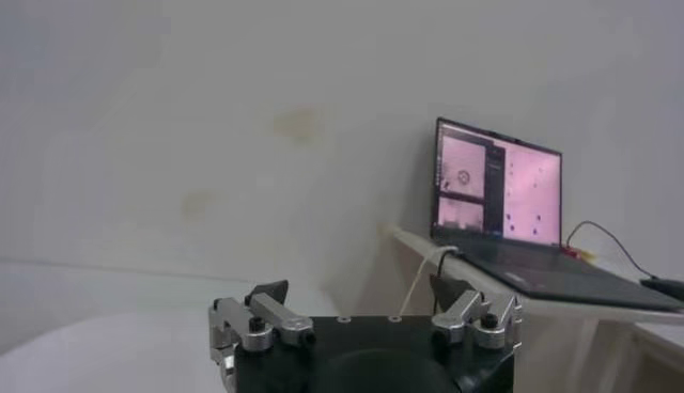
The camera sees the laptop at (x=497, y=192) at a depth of 77.1 cm.
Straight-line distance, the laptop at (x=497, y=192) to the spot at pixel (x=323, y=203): 38.3 cm.
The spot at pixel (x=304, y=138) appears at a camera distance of 69.1 cm.
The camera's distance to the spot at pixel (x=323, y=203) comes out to 72.4 cm.
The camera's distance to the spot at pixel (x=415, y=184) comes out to 78.4 cm.
